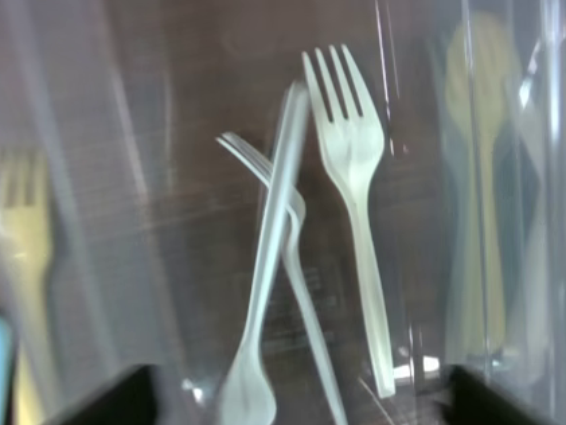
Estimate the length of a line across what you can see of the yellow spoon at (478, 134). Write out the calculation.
Physical span: about 15.8 cm
Edges: (469, 354), (484, 14)
Span in the image = sqrt((484 - 469)^2 + (354 - 14)^2) = 340 px
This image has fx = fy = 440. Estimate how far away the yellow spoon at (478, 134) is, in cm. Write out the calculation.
Distance from the camera = focal length * physical span / span in the image = 440 * 15.8 / 340 = 20.4 cm
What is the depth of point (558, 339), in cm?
22.4
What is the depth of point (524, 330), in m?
0.220
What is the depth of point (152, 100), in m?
0.177
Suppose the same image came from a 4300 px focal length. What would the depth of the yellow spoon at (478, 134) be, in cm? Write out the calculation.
Distance from the camera = focal length * physical span / span in the image = 4300 * 15.8 / 340 = 199.8 cm
